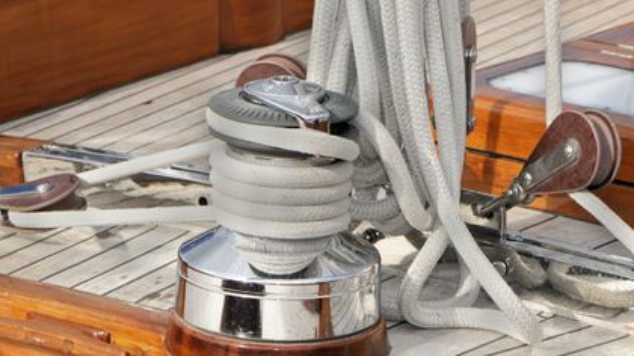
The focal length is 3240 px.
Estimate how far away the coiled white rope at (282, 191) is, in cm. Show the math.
Edges: (279, 127), (279, 276)
Actual size ≈ 13.0 cm
Size in the image = 276 - 127 = 149 px
Depth = focal length · actual size / size in the image = 3240 · 13.0 / 149 = 282.7 cm
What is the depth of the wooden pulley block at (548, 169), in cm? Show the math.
Edges: (478, 208), (616, 174)
Actual size ≈ 13.5 cm
Size in the image = √((616 - 478)² + (208 - 174)²) = 142 px
Depth = focal length · actual size / size in the image = 3240 · 13.5 / 142 = 308.0 cm
